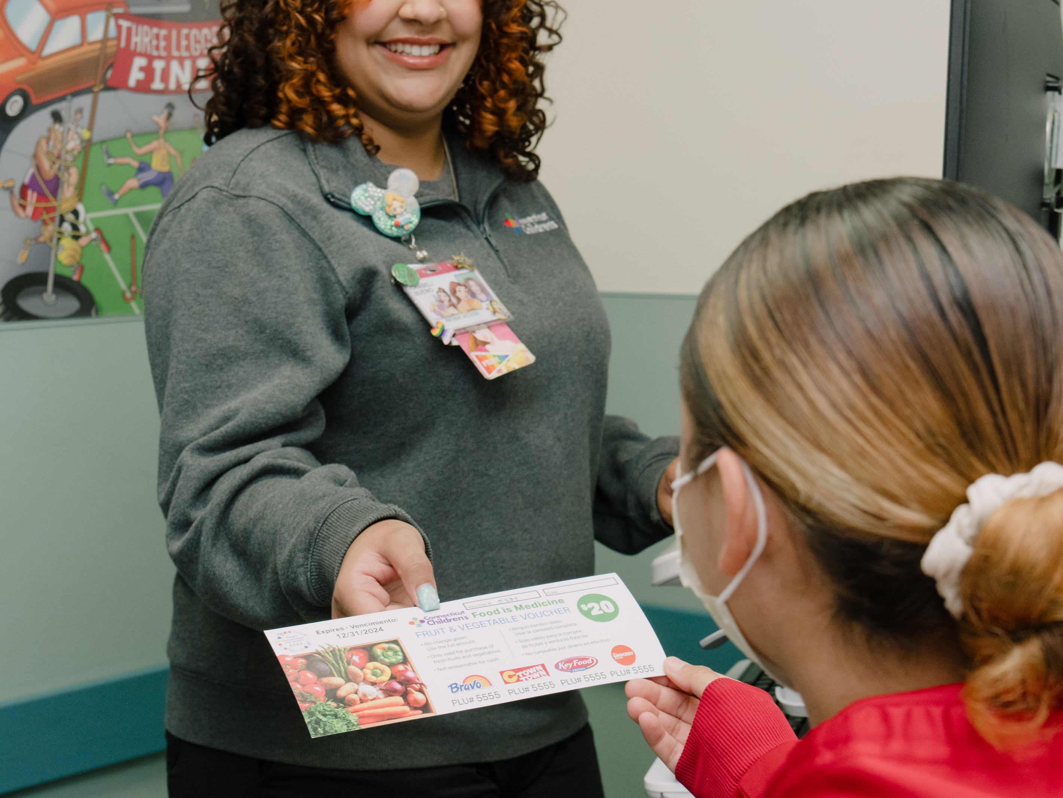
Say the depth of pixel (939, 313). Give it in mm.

748 millimetres or so.

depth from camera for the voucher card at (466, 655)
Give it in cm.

About 95.3 centimetres.

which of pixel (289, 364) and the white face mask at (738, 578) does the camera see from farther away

Pixel (289, 364) is farther.

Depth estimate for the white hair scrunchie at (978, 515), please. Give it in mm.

724 millimetres from the camera.

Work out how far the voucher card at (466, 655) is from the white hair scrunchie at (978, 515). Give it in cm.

I get 37.2 centimetres.

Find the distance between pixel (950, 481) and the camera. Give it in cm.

Somewhere near 74.3 centimetres.

